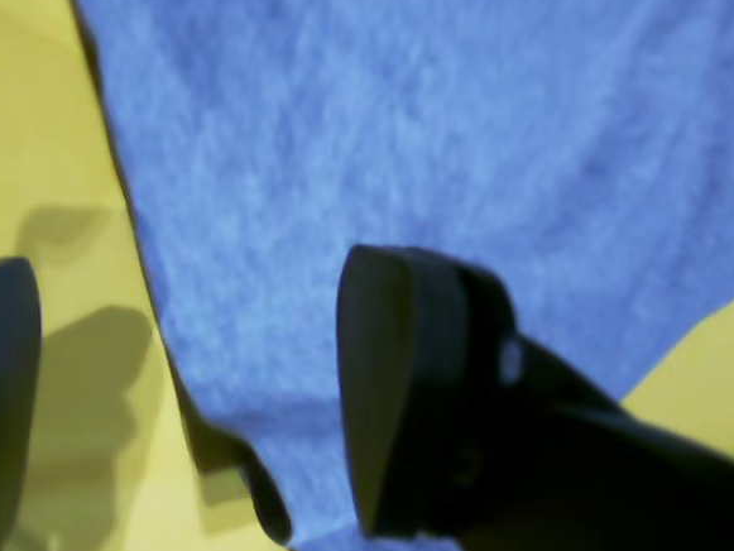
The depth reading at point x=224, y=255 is 17.6 cm.
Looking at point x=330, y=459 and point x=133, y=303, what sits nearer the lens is point x=133, y=303.
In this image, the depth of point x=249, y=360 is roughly 18.0 cm.
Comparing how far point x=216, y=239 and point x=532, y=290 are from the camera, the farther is point x=532, y=290.
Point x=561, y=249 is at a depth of 26.6 cm.
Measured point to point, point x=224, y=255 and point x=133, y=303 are 2.8 cm apart.
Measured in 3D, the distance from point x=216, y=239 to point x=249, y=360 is 3.3 cm.
